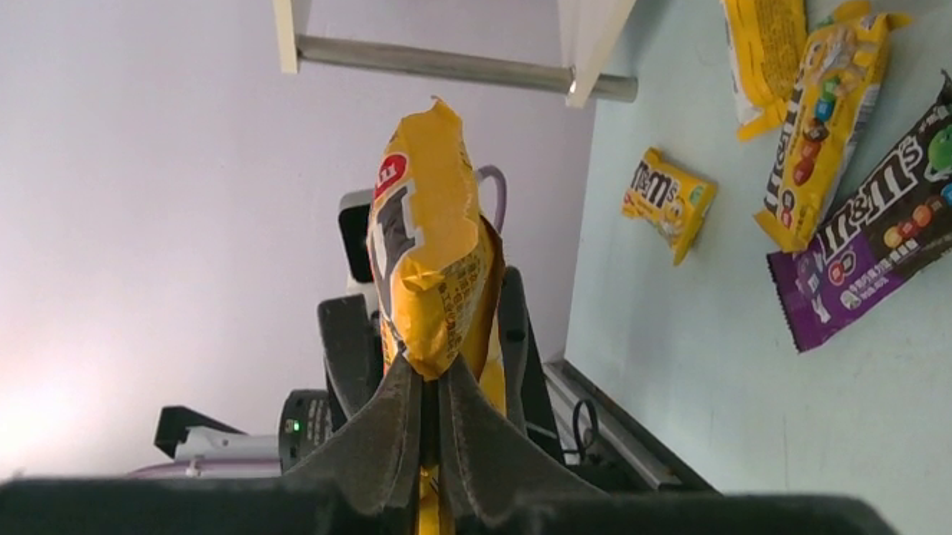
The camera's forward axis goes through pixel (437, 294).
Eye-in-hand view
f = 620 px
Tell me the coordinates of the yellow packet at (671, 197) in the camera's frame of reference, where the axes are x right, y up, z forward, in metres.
[0.185, 0.077, 0.488]
